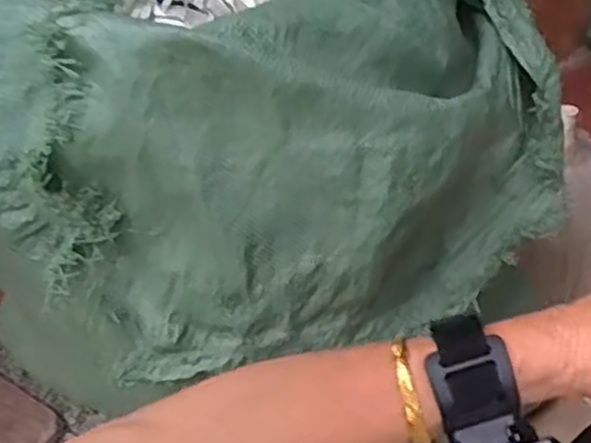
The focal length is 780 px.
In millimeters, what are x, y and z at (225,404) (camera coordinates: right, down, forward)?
(-29, 77, 331)

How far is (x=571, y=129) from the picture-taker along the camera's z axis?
1084mm

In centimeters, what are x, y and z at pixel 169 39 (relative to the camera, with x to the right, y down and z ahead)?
(-8.2, -12.1, 54.0)

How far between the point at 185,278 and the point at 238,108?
14.8 cm

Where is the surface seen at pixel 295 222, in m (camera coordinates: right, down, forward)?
(0.001, 0.001, 0.604)

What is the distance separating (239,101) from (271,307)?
0.170m

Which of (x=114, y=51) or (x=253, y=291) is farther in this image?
(x=253, y=291)

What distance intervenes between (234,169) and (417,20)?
183 millimetres

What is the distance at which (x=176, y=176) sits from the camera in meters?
0.587

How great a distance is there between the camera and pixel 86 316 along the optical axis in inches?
26.01

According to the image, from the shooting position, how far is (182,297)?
0.636 metres

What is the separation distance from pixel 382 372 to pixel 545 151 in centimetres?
42.1

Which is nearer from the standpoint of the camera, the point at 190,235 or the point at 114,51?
the point at 114,51

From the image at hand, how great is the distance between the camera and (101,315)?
26.16 inches

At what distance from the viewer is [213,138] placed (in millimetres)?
573

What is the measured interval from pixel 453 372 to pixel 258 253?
0.298m

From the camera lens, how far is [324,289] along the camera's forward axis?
0.630 meters

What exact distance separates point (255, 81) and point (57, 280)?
23.3 cm

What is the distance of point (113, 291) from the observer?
0.656 m

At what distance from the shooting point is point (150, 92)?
1.831 ft
